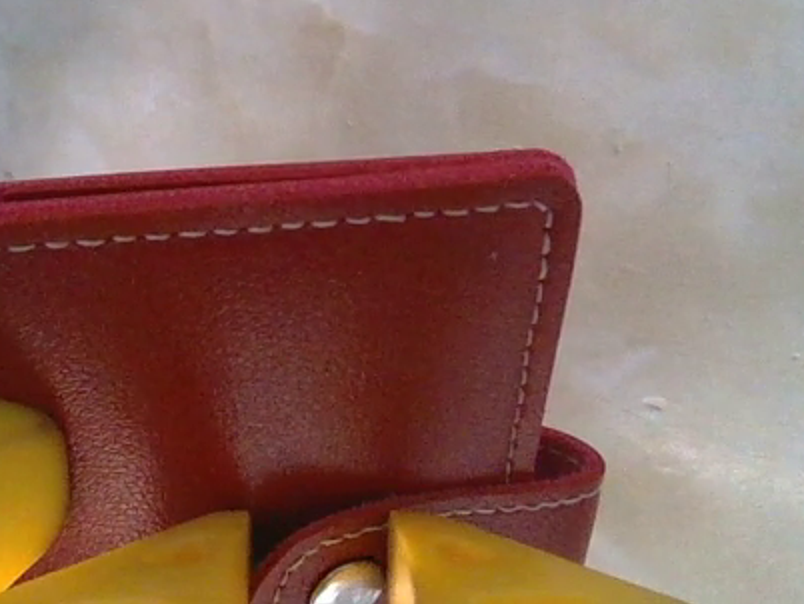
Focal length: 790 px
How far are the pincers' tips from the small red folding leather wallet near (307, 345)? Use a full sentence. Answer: From the end effector fingertips to the small red folding leather wallet near (307, 345) it is 29 millimeters.
